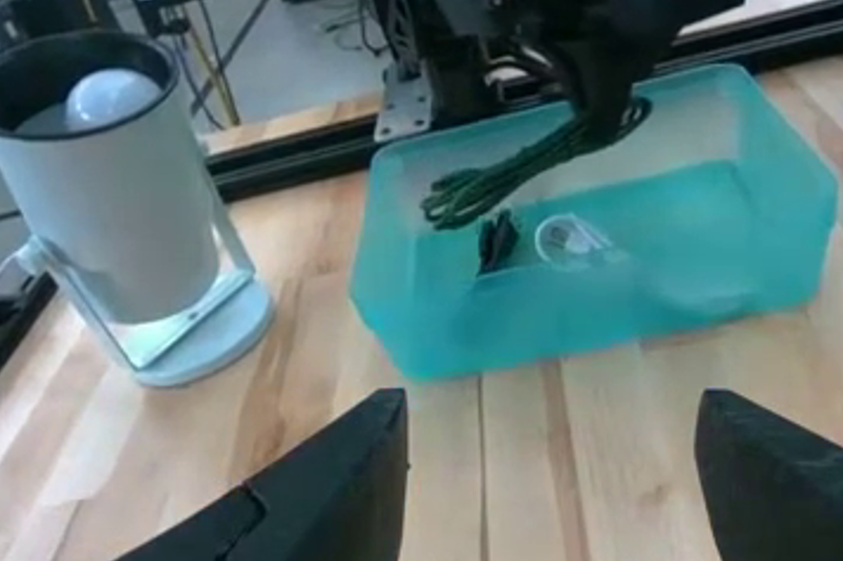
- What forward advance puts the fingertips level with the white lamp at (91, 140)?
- 36.8 cm
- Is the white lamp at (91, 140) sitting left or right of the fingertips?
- Left
